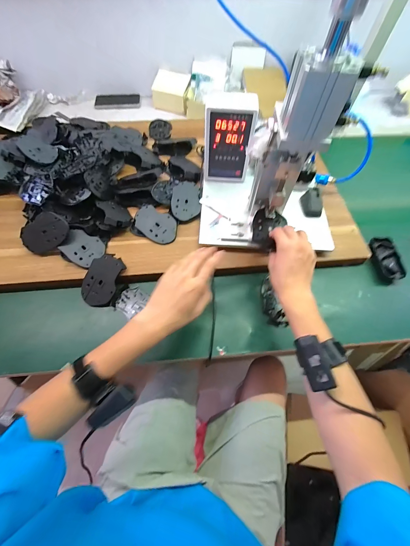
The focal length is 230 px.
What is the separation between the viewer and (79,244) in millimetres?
526

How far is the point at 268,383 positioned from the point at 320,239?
38.3 cm

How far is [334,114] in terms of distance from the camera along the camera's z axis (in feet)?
0.995

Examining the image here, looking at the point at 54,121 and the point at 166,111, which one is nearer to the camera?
the point at 54,121

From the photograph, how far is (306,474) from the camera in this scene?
28.39 inches

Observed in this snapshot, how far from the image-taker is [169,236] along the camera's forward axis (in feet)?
1.827

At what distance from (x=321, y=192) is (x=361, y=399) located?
491 millimetres

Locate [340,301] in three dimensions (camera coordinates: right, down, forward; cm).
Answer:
(29.7, 6.2, 51.6)

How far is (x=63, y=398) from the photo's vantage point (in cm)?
31.5

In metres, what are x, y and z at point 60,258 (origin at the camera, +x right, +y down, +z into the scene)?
(-0.329, -0.034, 0.534)

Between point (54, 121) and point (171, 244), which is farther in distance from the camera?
point (54, 121)

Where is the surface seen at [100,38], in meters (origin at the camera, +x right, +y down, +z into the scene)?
(-0.351, -0.789, 0.791)

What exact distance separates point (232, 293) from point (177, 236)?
18.6 centimetres

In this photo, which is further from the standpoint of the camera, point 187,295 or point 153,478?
point 153,478

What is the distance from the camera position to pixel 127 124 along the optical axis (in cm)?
76.6

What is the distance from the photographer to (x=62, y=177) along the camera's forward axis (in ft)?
1.829

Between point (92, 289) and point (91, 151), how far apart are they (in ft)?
1.366

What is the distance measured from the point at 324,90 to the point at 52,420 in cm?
53.4

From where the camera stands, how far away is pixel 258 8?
730 mm

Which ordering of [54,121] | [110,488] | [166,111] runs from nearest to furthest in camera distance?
[110,488]
[54,121]
[166,111]

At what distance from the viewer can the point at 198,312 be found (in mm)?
405

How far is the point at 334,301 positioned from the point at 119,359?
1.479ft

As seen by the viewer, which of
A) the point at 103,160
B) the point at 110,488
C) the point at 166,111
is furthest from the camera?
the point at 166,111
